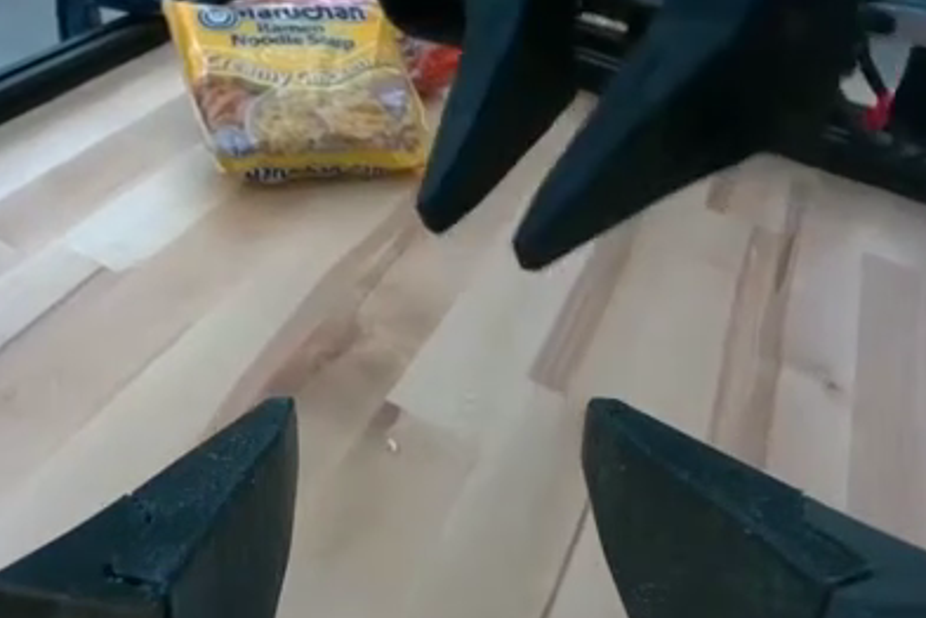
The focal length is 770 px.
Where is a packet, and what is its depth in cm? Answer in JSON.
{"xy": [302, 88], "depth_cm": 40.2}
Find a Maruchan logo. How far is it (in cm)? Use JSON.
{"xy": [217, 17], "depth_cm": 41.2}
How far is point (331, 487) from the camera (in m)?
0.27
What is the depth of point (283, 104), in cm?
39.3
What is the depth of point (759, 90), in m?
0.17
